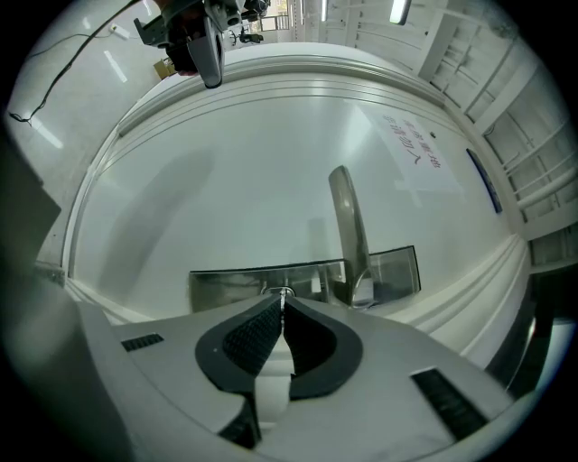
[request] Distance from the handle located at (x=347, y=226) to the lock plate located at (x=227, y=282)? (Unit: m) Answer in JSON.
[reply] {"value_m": 0.159}
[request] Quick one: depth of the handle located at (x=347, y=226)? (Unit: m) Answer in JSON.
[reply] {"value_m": 0.114}
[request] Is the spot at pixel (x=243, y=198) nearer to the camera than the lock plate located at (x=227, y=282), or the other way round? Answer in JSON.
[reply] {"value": "lock plate located at (x=227, y=282)"}
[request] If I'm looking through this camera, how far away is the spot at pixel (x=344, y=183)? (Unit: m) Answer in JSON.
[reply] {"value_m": 0.120}
